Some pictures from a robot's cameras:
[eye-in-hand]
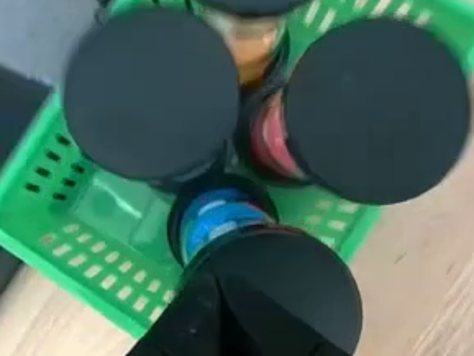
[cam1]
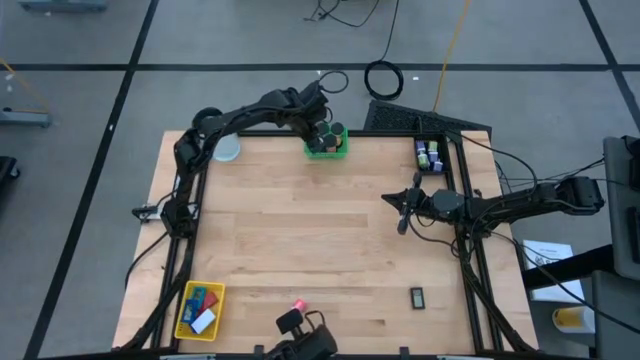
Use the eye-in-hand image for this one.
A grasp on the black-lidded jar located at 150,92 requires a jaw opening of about 1.6 inches.
